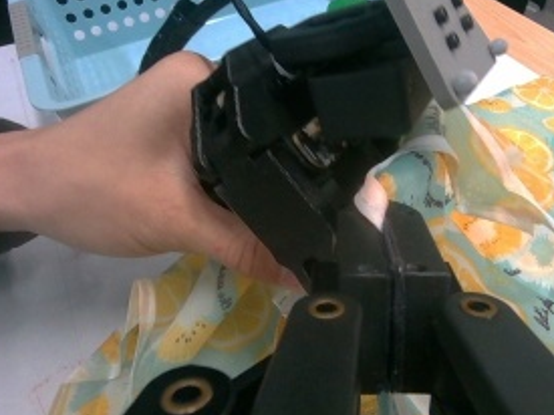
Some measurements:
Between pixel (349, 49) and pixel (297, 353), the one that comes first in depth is pixel (297, 353).
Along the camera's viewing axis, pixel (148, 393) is 0.06 m out.
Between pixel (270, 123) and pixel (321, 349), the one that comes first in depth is pixel (321, 349).
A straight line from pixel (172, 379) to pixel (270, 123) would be 0.08 m long.
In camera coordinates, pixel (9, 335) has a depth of 0.26 m.
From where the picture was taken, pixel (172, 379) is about 0.07 m away.
